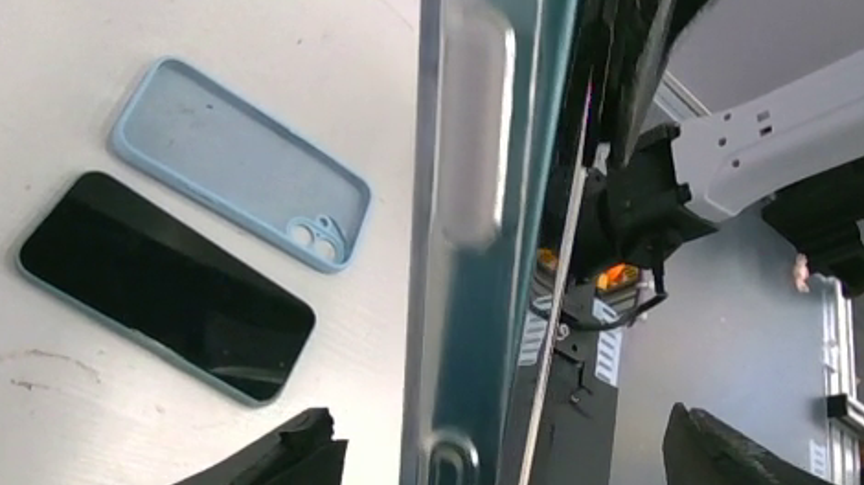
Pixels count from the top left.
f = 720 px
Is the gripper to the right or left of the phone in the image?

right

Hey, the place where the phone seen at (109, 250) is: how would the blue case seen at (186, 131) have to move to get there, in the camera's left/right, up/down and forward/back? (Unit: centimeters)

left by 2.0, down by 7.3, back by 4.4

